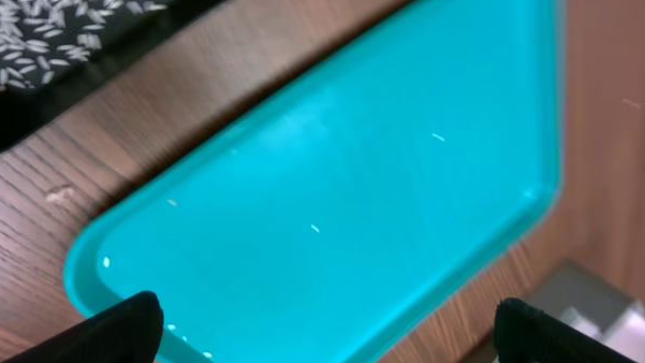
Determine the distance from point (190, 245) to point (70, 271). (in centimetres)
6.7 cm
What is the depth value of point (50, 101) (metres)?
Approximately 0.170 m.
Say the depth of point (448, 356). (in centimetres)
47.6 cm.
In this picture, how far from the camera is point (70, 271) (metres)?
Estimated at 0.192 m.
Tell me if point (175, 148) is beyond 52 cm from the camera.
No.
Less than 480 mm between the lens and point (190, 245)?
Yes.
